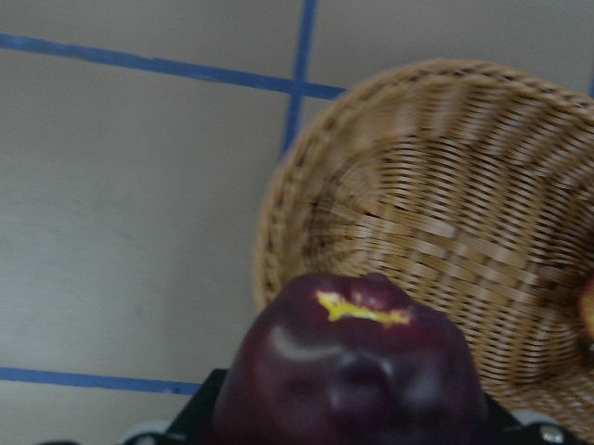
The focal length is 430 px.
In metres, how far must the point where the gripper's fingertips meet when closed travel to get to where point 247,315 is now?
0.18

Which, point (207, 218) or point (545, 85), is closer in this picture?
point (545, 85)

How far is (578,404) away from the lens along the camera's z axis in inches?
12.90

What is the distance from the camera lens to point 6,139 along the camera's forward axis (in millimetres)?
296

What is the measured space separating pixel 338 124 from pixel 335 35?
9.8 centimetres

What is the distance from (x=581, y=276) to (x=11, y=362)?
1.456 feet

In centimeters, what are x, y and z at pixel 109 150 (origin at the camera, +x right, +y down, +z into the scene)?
(-13.4, -5.1, 30.4)

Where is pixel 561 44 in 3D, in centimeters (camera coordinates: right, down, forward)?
(20.3, -13.8, 33.1)

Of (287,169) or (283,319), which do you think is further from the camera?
(287,169)

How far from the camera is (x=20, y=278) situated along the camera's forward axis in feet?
1.01

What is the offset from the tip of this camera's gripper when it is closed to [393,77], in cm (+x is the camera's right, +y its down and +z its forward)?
(4.5, -14.4, 9.6)

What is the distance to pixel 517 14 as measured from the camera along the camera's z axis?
32.5 cm

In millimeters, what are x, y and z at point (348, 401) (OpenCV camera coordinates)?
(15, 53, 127)

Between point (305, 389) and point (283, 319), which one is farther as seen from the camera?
point (283, 319)

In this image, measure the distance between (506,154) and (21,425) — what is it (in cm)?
41.7

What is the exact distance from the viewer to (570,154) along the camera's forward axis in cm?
30.9

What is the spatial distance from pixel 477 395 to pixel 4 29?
34.9 cm

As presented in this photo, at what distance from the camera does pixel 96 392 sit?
324 mm

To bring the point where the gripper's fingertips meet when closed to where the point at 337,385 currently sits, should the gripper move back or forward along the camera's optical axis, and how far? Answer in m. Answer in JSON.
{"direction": "back", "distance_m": 0.031}

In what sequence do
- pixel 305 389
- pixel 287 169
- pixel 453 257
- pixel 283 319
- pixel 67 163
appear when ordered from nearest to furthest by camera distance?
pixel 305 389
pixel 283 319
pixel 287 169
pixel 67 163
pixel 453 257

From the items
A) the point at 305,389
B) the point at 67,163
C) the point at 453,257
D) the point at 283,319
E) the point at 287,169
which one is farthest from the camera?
the point at 453,257

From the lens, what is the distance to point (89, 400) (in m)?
0.32

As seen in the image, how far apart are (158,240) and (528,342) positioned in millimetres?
299

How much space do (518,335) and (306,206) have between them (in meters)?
0.20

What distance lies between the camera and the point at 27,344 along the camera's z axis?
0.31m

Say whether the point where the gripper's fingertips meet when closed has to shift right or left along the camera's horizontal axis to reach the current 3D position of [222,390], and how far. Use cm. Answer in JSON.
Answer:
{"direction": "left", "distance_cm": 3.7}

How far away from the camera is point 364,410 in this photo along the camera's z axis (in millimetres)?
113
